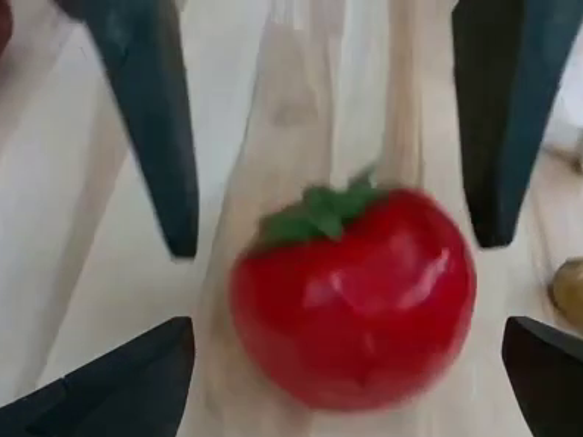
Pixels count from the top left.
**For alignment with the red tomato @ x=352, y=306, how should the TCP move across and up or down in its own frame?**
Left by 0.2 centimetres, up by 0.8 centimetres.

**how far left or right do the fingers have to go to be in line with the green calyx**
Left by 1.1 centimetres.

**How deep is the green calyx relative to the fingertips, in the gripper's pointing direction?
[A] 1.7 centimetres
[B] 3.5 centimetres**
A

